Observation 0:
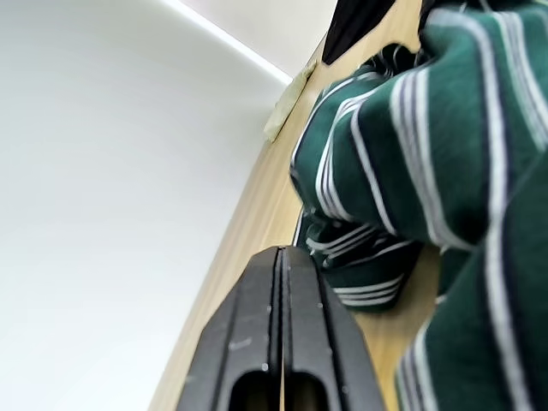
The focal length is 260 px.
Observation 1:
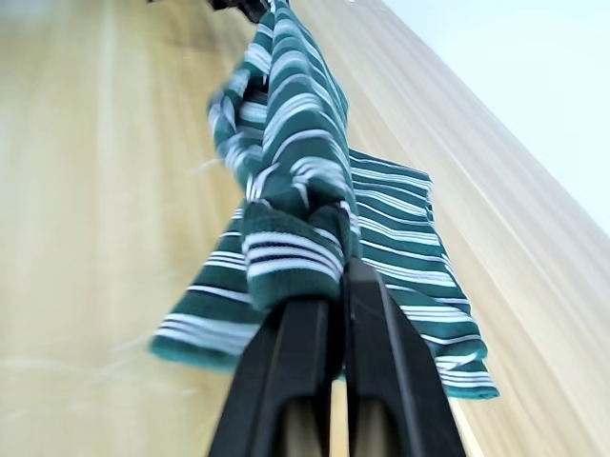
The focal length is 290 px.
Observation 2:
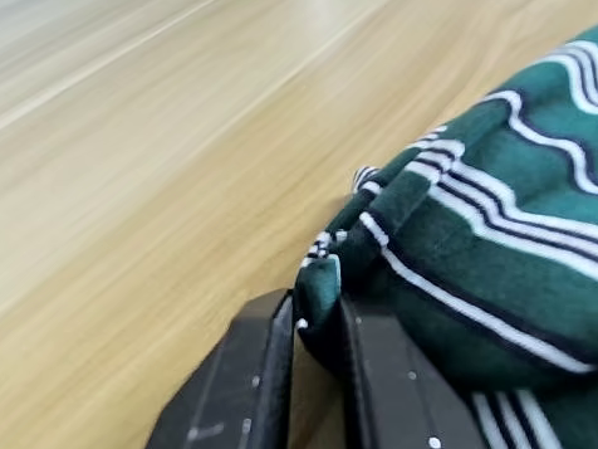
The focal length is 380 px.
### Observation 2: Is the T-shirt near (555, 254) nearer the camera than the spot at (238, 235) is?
yes

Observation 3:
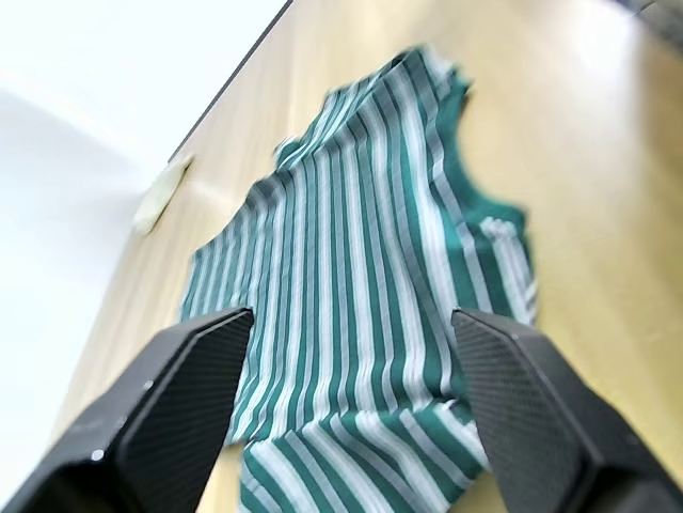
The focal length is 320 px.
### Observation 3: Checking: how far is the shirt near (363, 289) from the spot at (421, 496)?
Just about 11.8 centimeters.

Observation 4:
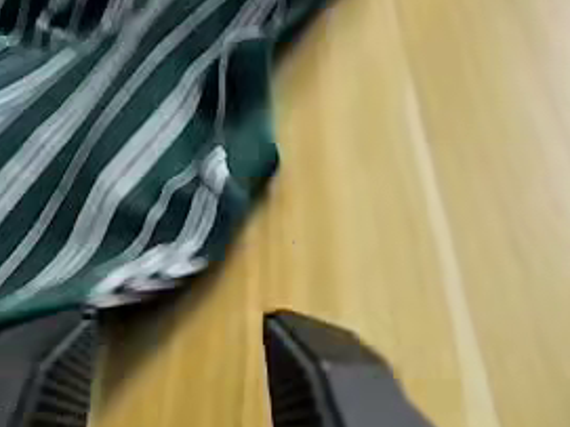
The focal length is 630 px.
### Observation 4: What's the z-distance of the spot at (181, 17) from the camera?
Around 26.4 centimeters.

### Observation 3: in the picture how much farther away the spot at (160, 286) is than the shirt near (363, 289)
Something like 33.0 centimeters.

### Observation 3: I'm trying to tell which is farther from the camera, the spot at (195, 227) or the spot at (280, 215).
The more distant is the spot at (195, 227).

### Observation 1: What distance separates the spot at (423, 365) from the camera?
Estimated at 6.0 centimeters.

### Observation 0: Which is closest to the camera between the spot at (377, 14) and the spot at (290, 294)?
That's the spot at (290, 294).

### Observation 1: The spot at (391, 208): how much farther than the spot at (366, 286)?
Roughly 20.9 centimeters farther from the camera.

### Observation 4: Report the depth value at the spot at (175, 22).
That's 26.3 centimeters.

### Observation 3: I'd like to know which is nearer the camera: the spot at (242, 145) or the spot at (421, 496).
Looks like the spot at (421, 496).

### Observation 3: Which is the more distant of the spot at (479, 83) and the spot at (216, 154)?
It's the spot at (216, 154).

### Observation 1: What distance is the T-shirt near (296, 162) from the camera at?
Close to 11.6 centimeters.

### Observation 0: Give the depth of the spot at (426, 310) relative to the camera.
The camera is 12.8 centimeters from the spot at (426, 310).

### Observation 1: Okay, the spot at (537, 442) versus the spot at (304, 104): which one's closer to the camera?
That's the spot at (304, 104).

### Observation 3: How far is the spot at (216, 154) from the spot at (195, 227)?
Roughly 19.7 centimeters.

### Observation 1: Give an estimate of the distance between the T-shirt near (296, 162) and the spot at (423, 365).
roughly 8.6 centimeters

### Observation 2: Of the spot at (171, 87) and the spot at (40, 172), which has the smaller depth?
The closer one is the spot at (40, 172).

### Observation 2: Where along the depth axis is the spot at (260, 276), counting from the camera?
The depth is 11.8 centimeters.

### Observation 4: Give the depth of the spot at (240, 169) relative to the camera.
Roughly 19.4 centimeters from the viewpoint.

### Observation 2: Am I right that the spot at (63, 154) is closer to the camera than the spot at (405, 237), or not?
no

